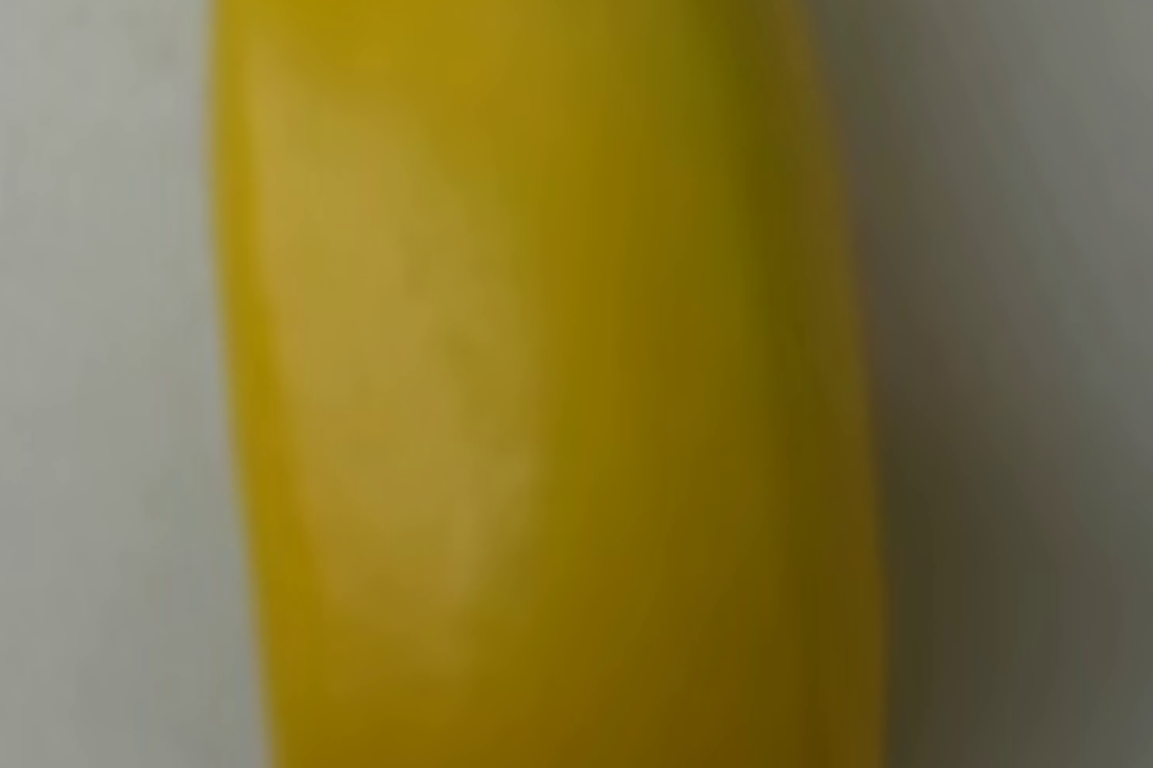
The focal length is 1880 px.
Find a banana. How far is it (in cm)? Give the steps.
Position in the image: (549, 493)
Edge pixels: (253, 546), (874, 493)
Apparent size = sqrt((874 - 253)**2 + (546 - 493)**2) = 623 px
True size ~ 3.1 cm
Distance from the camera = focal length * true size / apparent size = 1880 * 3.1 / 623 = 9.4 cm
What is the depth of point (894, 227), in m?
0.12
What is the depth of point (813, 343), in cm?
9.0
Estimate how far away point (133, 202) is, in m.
0.12
